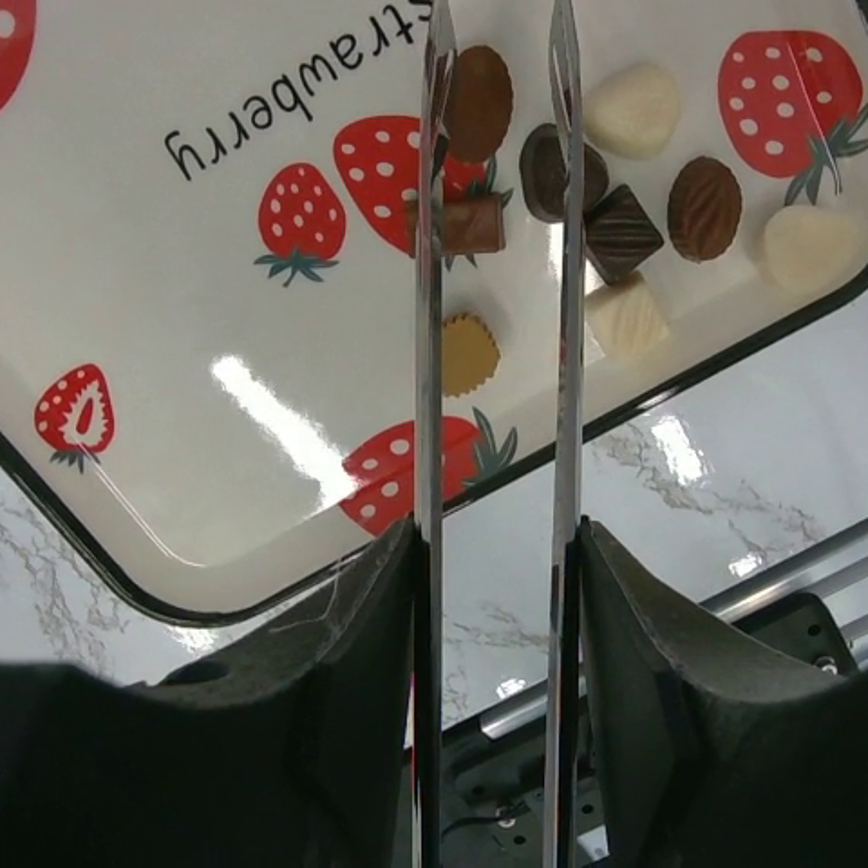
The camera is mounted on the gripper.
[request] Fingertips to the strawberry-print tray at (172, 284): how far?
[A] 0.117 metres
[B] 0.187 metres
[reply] [B]
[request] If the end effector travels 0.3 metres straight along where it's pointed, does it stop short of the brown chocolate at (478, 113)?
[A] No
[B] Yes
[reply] [A]
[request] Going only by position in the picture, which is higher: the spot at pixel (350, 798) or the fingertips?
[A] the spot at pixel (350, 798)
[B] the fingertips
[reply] [B]
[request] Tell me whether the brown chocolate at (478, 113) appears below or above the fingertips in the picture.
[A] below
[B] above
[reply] [B]
